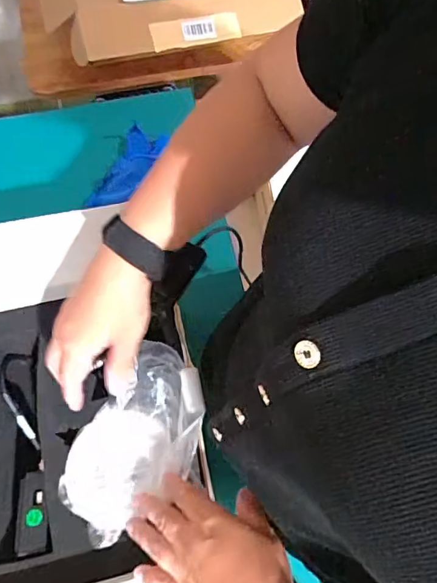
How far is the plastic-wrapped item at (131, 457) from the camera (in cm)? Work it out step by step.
Endpoints: (195, 369), (85, 523)
True span ≈ 16.9 cm
Apparent span = sqrt((195 - 85)^2 + (523 - 369)^2) = 189 px
Focal length ≈ 470 px
Distance from the camera = focal length * true span / apparent span = 470 * 16.9 / 189 = 42.0 cm
